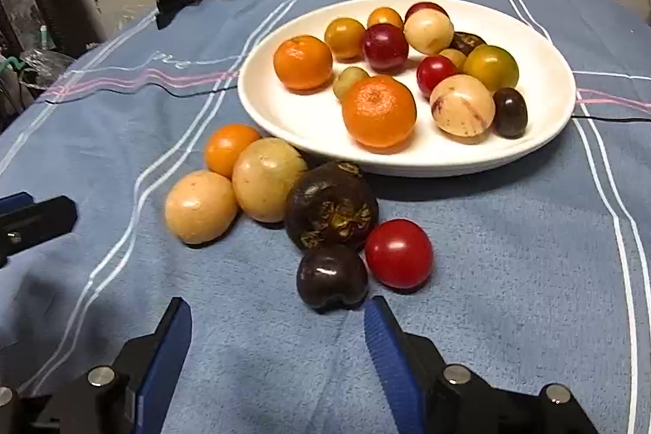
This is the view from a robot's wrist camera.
Hey, how wide's the red tomato? In cm, please.
3.1 centimetres
Now determine: the red tomato or the speckled pale fruit, which is farther from the camera?
the speckled pale fruit
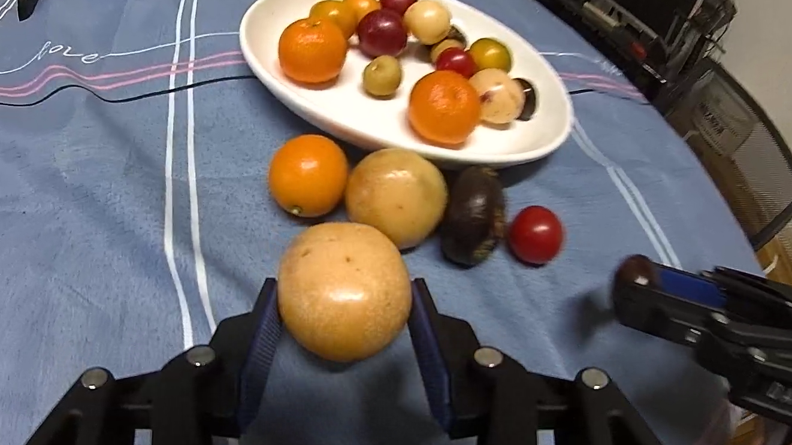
Now determine: the dark brown fruit at (474, 213) or the tan round fruit at (343, 291), which is farther from the camera?
the dark brown fruit
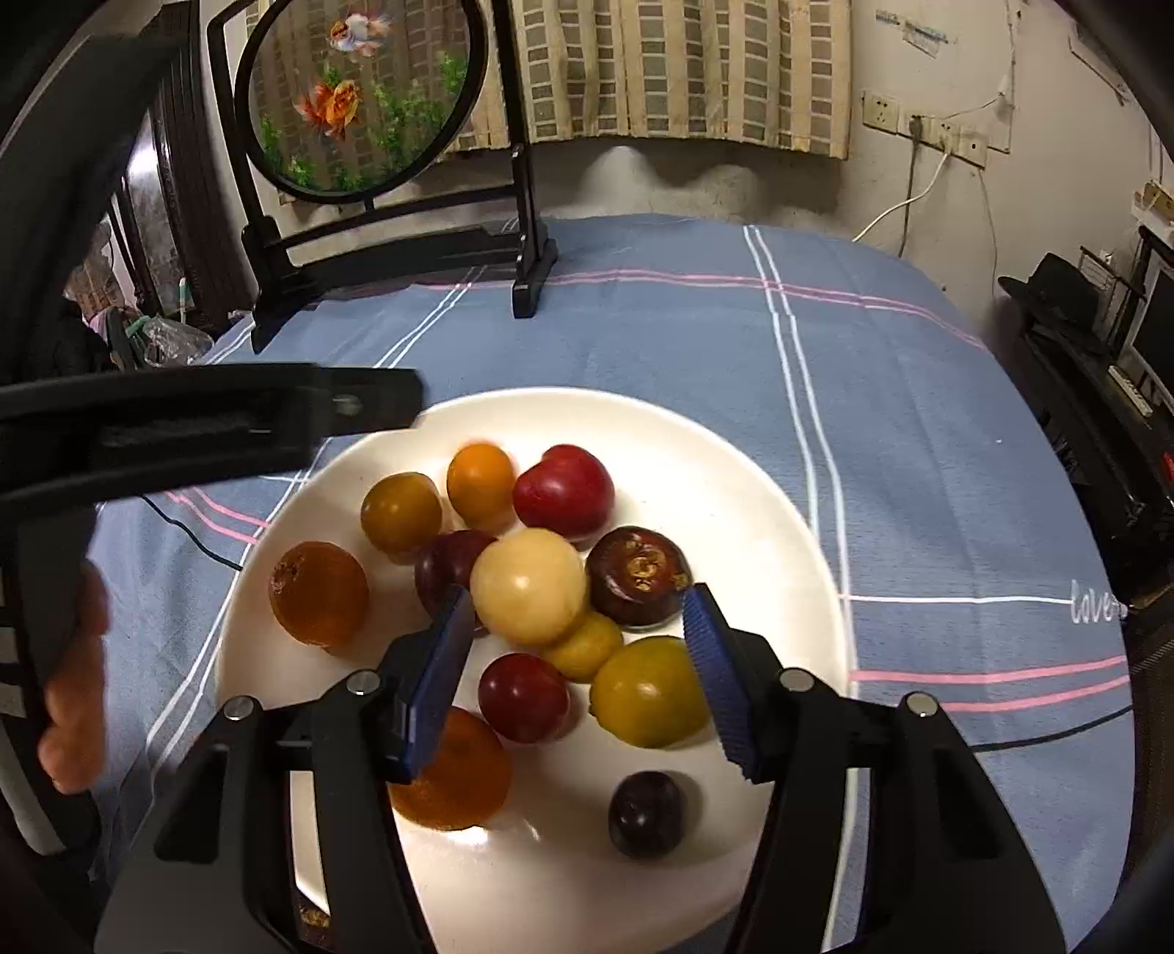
Now determine: the blue striped cloth or the white plate, which is farther from the camera?
the blue striped cloth
